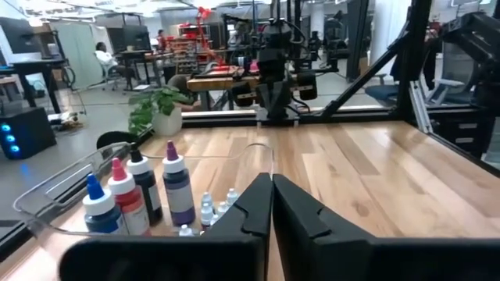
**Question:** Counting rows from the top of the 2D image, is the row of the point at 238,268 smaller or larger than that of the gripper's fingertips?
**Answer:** Larger.

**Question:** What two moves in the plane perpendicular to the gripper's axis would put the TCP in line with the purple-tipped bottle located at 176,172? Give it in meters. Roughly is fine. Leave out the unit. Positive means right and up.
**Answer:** -0.11, -0.10

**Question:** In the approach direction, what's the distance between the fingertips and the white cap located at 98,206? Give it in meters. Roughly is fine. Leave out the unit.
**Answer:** 0.12

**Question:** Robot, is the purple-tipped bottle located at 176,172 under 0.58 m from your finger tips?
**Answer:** Yes.

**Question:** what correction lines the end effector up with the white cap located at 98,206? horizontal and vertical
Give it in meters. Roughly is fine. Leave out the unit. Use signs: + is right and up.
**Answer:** -0.17, -0.09

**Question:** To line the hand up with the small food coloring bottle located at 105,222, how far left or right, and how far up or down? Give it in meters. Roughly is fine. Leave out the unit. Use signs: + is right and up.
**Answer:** -0.17, -0.11

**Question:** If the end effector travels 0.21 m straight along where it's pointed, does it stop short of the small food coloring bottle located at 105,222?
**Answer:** No.

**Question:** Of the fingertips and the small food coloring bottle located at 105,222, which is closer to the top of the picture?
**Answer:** The fingertips.

